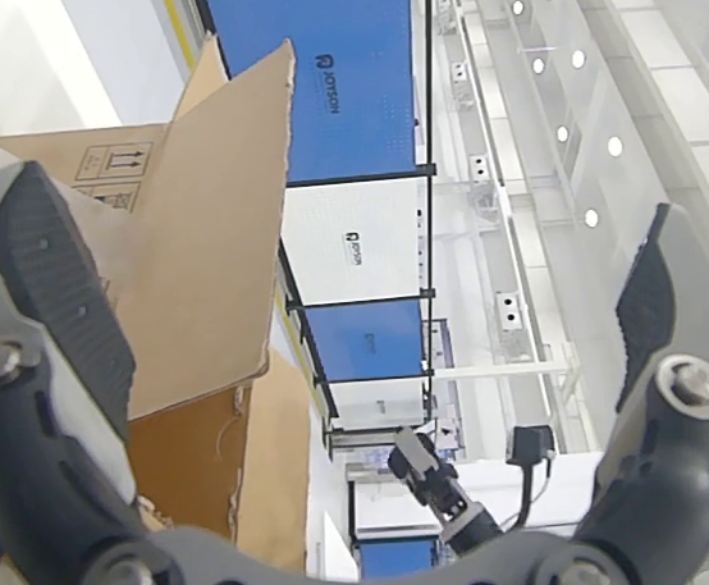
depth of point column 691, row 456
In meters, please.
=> 0.08
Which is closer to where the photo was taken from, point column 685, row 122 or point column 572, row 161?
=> point column 685, row 122
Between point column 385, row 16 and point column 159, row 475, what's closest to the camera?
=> point column 159, row 475
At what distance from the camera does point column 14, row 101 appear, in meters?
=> 0.50
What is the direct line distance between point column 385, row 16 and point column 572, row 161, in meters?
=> 4.85
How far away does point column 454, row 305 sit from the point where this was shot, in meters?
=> 6.71
